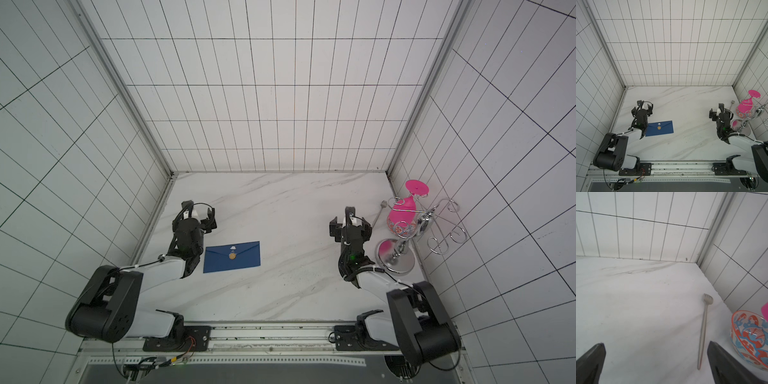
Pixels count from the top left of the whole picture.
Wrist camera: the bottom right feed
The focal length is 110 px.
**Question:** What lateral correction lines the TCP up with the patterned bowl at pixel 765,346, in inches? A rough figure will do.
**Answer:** Right 9 in.

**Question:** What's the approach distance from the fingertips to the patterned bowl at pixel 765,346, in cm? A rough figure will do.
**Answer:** 9 cm.

